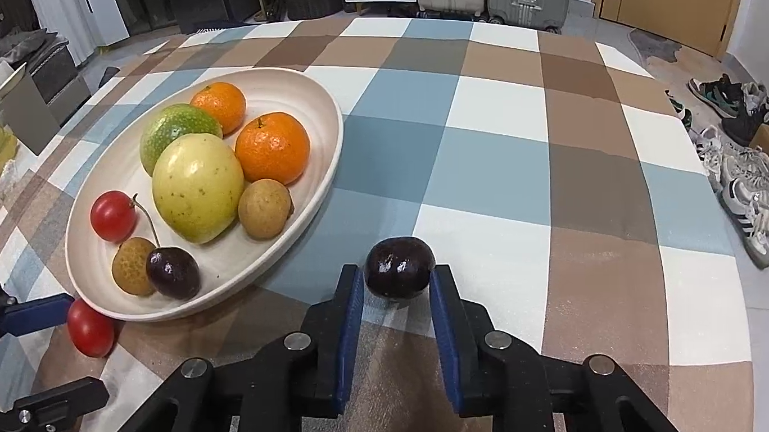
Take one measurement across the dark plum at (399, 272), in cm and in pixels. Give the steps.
Physical size ≈ 2.4 cm
Endpoints: (399, 236), (399, 299)
Size in the image = 299 − 236 = 63 px
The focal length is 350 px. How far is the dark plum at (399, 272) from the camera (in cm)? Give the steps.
Distance = focal length × physical size / size in the image = 350 × 2.4 / 63 = 13.3 cm
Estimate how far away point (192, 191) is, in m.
0.133
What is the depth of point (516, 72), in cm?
25.1
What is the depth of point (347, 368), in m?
0.074
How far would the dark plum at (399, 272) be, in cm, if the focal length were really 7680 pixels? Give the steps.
Distance = focal length × physical size / size in the image = 7680 × 2.4 / 63 = 292.6 cm
